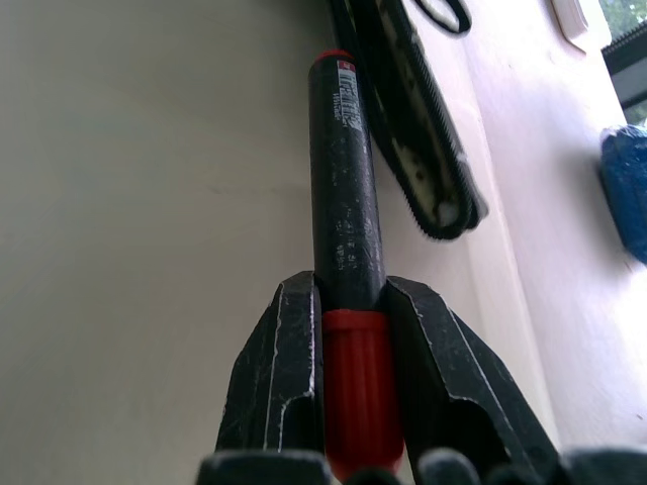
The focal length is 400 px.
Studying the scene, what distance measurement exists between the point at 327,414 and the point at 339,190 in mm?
54

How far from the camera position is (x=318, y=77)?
0.131m

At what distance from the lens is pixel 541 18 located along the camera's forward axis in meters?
0.491

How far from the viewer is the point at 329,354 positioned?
0.079 metres

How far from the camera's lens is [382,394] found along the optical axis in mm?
74

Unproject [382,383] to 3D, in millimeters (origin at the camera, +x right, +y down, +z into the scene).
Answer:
(12, 27, 75)

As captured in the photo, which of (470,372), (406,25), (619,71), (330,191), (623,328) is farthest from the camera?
(619,71)

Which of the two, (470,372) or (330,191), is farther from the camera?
(330,191)

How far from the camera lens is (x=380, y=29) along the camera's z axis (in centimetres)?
16.3

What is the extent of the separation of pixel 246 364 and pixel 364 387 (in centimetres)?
2.4

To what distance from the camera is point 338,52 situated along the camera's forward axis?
0.139 meters

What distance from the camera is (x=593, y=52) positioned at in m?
0.561

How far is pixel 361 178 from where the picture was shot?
10.7cm

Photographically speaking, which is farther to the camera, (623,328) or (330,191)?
(623,328)

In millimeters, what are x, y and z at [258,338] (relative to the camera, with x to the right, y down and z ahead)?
(-10, 17, 69)

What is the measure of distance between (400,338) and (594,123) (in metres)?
0.528

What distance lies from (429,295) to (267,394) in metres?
0.038

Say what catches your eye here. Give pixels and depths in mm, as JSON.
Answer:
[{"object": "red marker", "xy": [345, 201], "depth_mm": 101}]
